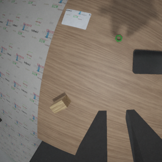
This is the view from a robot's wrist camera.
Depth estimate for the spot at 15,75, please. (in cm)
133.3

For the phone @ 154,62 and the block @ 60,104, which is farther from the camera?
block

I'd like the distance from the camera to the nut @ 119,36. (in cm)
27.2

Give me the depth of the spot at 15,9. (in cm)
105.3

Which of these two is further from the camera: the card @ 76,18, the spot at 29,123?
spot at 29,123

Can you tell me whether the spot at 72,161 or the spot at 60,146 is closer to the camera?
spot at 60,146

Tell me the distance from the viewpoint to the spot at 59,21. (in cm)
31.4

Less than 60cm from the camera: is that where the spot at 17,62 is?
no

